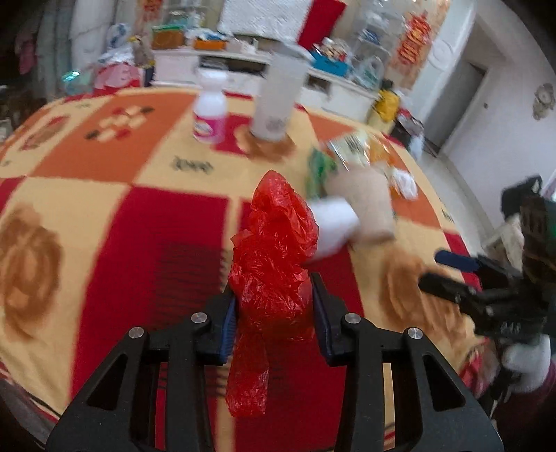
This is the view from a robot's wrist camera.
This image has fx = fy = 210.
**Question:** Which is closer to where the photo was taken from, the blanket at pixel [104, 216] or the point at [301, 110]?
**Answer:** blanket at pixel [104, 216]

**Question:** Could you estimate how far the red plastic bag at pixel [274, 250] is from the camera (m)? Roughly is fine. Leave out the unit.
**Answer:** 0.10

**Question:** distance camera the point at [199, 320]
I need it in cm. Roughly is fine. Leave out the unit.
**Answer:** 7

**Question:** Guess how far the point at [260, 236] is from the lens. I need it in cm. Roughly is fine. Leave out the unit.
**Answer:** 10

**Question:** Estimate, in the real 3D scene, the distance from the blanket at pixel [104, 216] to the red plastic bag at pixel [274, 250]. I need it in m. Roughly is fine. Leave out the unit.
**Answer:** 0.21

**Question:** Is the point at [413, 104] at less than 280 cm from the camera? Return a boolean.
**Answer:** true

